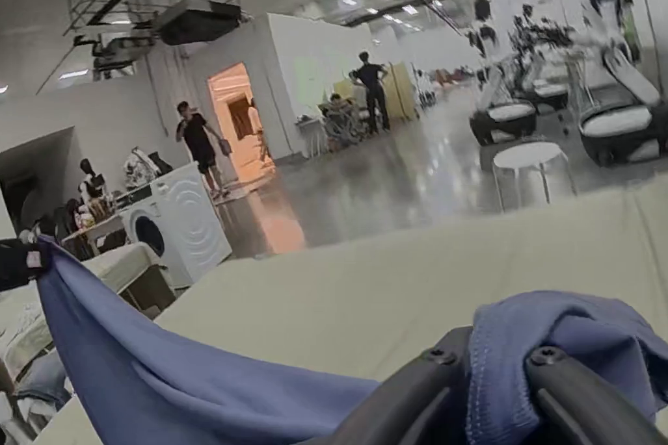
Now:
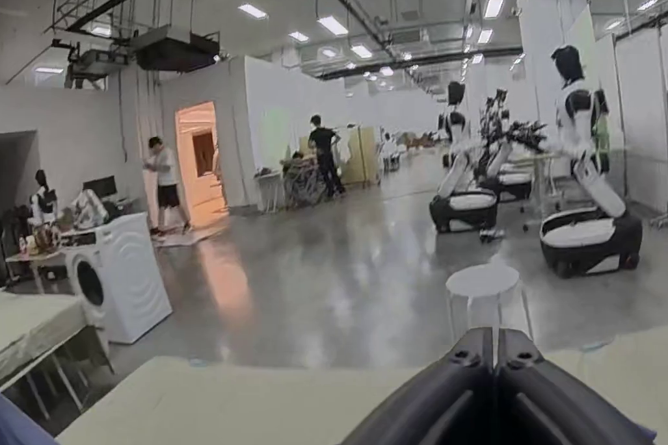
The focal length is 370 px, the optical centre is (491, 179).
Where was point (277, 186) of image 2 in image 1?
[318, 130]
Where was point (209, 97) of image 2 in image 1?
[238, 59]
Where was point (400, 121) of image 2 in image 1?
[430, 60]
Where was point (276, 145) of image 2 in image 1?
[312, 92]
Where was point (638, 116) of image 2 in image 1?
[665, 16]
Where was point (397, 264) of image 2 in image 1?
[444, 177]
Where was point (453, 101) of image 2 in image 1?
[480, 17]
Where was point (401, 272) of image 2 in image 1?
[449, 183]
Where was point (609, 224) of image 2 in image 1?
[645, 111]
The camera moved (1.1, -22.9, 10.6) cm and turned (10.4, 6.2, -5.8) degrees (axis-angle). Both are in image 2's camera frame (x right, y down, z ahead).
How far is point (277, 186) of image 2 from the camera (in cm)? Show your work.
In image 1: (318, 130)
Lens distortion: too large to triangulate
Depth by eye ~ 641.4 cm
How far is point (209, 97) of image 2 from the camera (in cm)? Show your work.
In image 1: (238, 59)
Lens distortion: too large to triangulate
Depth by eye ~ 588.8 cm
